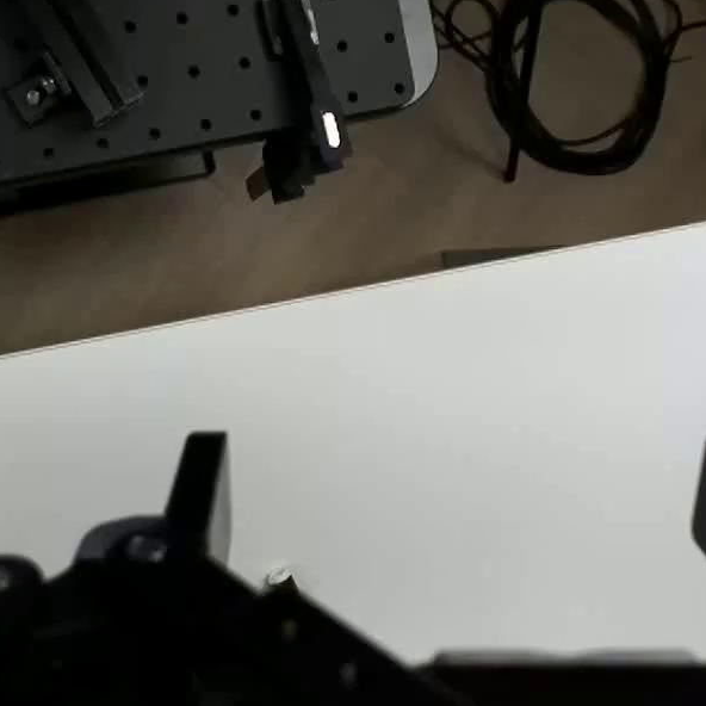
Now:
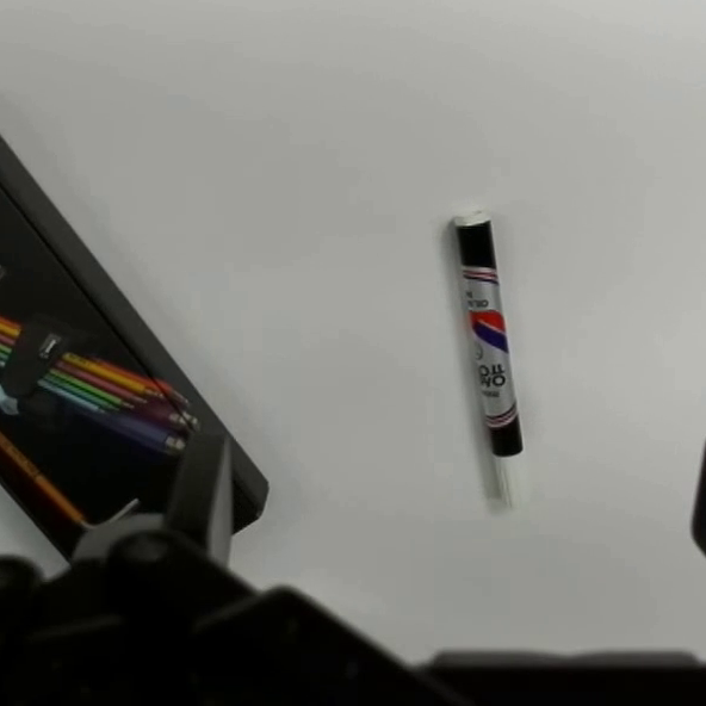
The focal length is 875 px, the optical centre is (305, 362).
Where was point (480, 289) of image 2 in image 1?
hidden
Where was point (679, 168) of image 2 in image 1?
[397, 504]
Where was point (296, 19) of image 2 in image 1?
[130, 484]
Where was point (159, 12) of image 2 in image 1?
[35, 504]
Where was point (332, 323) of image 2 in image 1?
hidden
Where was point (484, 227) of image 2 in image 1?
[288, 579]
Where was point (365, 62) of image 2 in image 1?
hidden
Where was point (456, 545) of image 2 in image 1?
out of view
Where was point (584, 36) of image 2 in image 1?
[315, 445]
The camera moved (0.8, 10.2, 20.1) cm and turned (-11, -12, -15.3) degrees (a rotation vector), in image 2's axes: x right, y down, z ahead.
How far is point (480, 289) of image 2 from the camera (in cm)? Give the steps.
In image 1: hidden, so can't triangulate
Depth by eye ≈ 40.0 cm
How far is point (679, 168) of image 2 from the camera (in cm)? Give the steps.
In image 1: (397, 504)
Lens distortion: small
Without the rotation = (397, 504) rotated by (11, 12, 15.3) degrees = (565, 383)
Parallax in y = 383 - 168 = 215 px
Pixels from centre = 383 - 362 = 21 px
Depth = (focal length * move down - pixels from centre * move ahead) / parallax = (875 * 10.2 - 21 * 20.1) / 215 = (8925 - 422.1) / 215 = 8502.9 / 215 = 39.5 cm
